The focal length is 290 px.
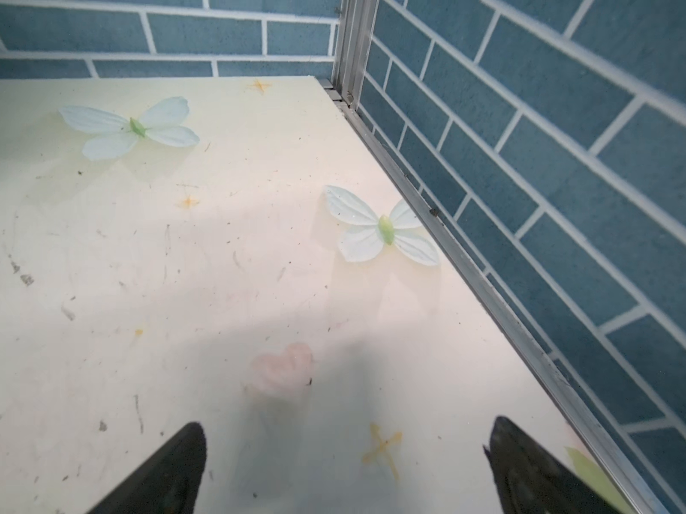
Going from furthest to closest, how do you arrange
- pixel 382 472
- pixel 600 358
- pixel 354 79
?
1. pixel 354 79
2. pixel 600 358
3. pixel 382 472

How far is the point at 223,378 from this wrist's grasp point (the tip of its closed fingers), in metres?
0.10

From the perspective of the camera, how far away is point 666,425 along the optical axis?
197 millimetres

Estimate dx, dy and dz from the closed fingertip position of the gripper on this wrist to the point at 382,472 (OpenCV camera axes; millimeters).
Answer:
(22, 53, 57)

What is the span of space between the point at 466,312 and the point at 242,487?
0.589 feet

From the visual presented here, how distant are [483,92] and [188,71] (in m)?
0.33

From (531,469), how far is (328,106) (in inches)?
14.65

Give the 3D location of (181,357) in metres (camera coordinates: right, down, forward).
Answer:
(-0.093, 0.054, 0.163)

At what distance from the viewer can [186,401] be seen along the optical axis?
0.15 metres

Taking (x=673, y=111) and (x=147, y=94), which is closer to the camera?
(x=673, y=111)

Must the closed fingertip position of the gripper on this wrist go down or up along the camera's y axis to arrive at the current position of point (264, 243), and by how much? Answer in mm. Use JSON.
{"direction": "up", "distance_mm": 63}

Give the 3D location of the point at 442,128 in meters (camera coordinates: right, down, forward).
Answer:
(0.109, -0.130, 0.322)

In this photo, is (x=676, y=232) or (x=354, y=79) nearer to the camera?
(x=676, y=232)

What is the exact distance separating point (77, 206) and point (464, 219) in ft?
1.12

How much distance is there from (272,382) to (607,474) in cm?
21.1

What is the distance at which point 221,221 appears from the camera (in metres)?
0.23

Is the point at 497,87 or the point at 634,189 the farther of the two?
the point at 497,87

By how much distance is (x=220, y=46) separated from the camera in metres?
0.35

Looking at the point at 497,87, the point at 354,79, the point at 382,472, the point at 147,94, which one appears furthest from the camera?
the point at 354,79

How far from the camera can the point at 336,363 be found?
179mm

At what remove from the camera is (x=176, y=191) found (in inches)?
9.26

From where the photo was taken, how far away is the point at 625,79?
185 millimetres

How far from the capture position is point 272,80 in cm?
36.8

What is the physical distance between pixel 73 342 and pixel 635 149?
1.155 feet

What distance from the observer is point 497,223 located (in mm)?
284

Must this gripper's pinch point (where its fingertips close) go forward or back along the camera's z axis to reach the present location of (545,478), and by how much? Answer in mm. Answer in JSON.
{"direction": "back", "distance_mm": 26}

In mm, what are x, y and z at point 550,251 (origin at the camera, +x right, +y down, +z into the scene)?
(174, -4, 244)
